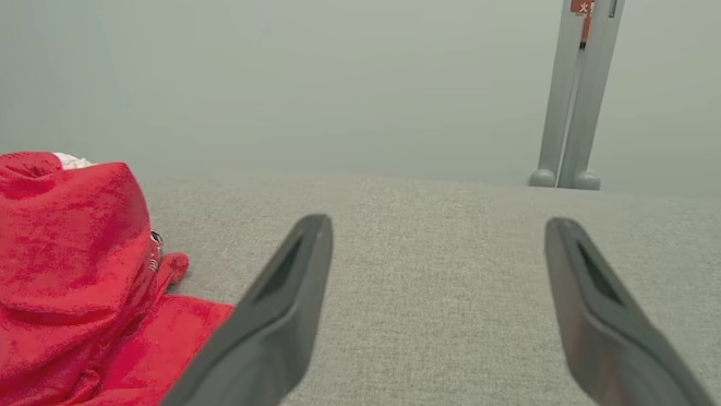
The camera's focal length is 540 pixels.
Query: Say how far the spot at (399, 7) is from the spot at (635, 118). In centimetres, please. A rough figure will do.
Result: 37 centimetres.
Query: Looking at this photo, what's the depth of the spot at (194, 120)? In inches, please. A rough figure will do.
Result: 32 inches.
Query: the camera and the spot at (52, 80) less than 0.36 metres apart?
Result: No.
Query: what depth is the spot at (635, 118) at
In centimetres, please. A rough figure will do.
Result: 73 centimetres.
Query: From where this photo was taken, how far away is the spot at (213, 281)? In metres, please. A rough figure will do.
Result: 0.35 metres.
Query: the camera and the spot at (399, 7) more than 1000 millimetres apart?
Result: No.
